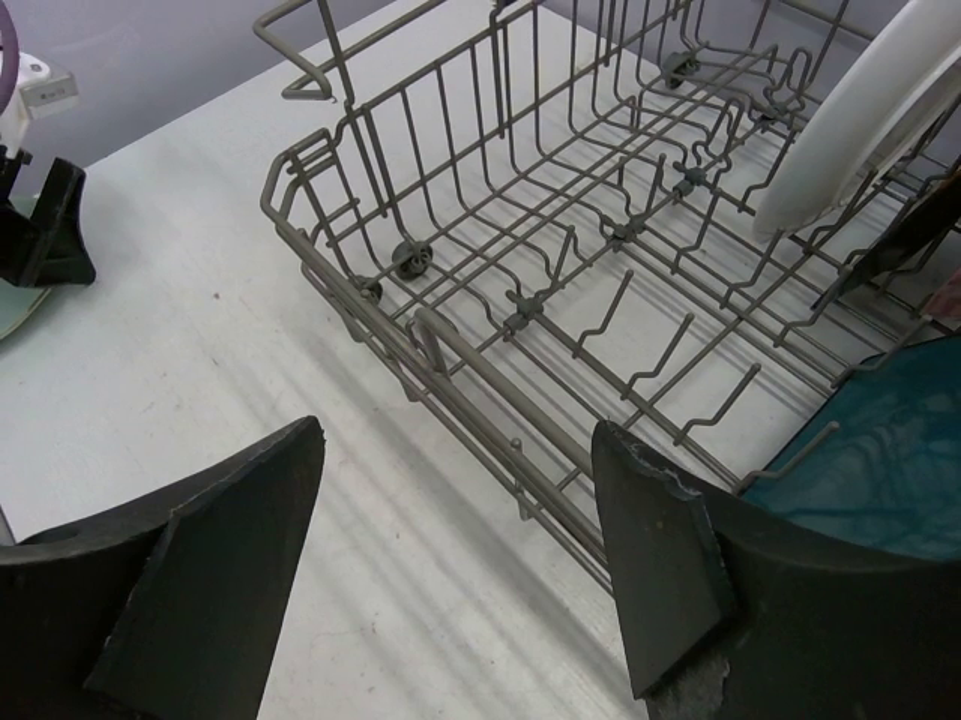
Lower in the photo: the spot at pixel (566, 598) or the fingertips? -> In the photo, the spot at pixel (566, 598) appears lower than the fingertips.
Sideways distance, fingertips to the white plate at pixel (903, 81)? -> Roughly 21.4cm to the right for the white plate at pixel (903, 81).
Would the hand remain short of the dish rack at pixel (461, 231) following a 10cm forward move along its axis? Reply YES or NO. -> YES
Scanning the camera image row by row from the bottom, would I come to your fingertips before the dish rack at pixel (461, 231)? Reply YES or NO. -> YES.
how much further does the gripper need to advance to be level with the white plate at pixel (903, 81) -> 21.2cm ahead.
